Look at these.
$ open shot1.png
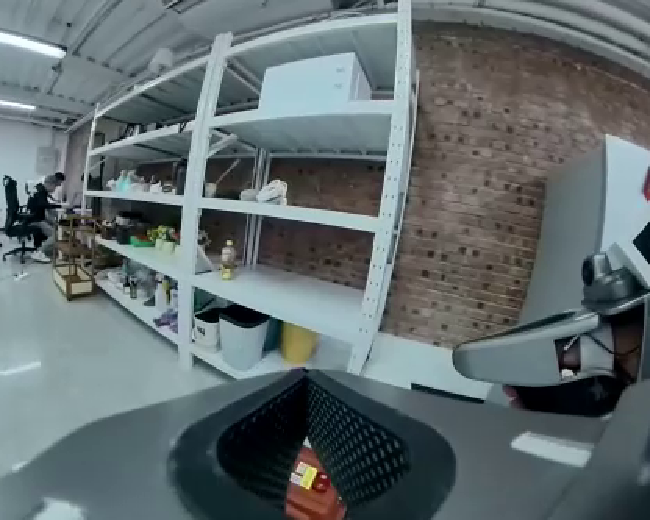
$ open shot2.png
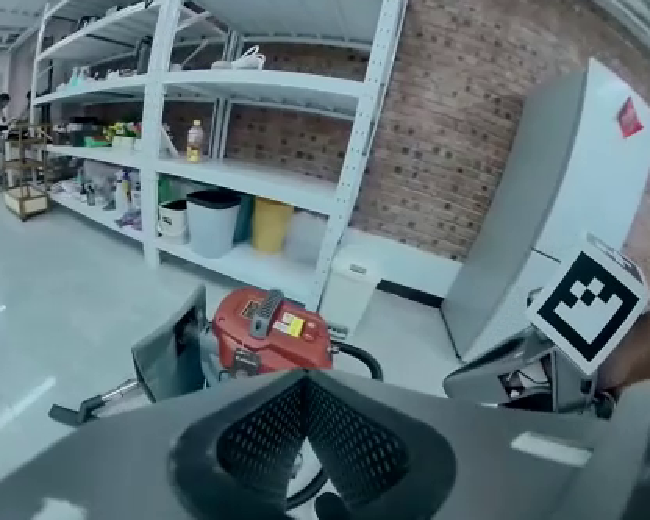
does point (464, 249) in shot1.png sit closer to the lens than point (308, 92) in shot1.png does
nope
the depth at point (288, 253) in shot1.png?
Approximately 1.63 meters.
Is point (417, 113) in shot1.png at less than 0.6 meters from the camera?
nope
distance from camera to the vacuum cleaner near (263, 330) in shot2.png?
Its depth is about 0.43 meters.
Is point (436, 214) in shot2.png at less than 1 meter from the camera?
nope
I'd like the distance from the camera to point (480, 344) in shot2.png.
Close to 1.00 meters.
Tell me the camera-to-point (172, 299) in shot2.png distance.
Estimated at 1.00 meters.
